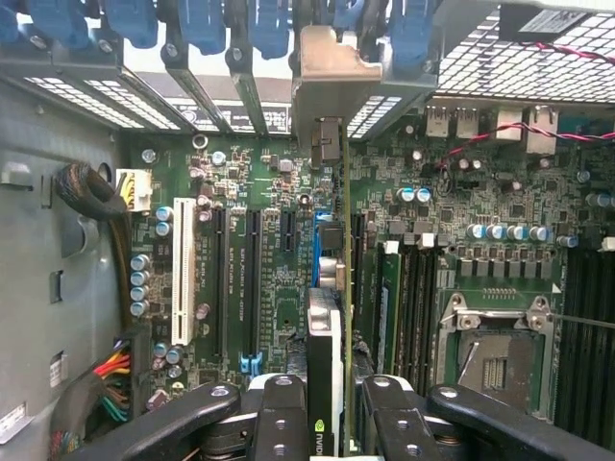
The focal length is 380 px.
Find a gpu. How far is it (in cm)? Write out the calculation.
Location: (327, 354)
Opposite edges: (306, 372), (342, 371)
Size in pixels = √((342 − 306)² + (372 − 371)²) = 36 px
True size ≈ 1.2 cm
Depth = focal length × true size / size in pixels = 380 × 1.2 / 36 = 12.7 cm
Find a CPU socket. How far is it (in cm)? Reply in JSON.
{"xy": [495, 345], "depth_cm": 24.1}
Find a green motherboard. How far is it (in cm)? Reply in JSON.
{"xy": [259, 240], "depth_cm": 22.8}
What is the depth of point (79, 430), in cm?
16.6
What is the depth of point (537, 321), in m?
0.239
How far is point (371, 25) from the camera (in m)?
0.115
